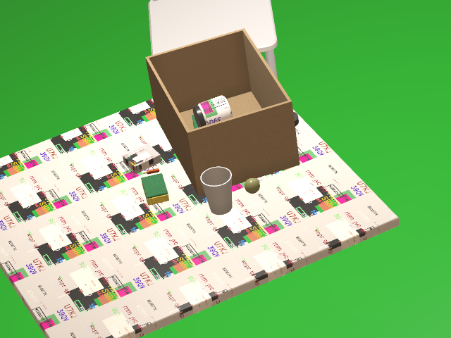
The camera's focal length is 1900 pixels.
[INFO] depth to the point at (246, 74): 18 feet
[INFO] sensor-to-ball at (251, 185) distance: 17 feet
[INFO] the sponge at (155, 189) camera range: 17 feet
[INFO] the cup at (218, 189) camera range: 17 feet
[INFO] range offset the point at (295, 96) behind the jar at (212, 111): 6 feet
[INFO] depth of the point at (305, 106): 23 feet
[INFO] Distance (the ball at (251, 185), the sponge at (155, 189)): 1 foot
